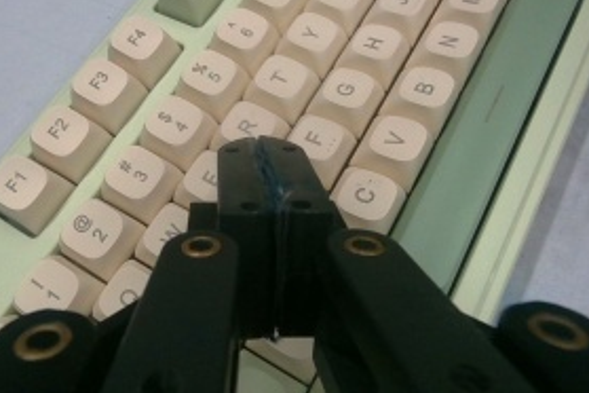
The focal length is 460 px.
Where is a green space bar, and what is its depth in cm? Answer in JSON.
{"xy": [454, 191], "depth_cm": 11.5}
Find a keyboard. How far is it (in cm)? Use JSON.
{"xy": [402, 60], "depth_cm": 13.7}
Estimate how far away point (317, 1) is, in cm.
14.5
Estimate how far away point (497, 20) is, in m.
0.142
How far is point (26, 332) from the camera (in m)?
0.063
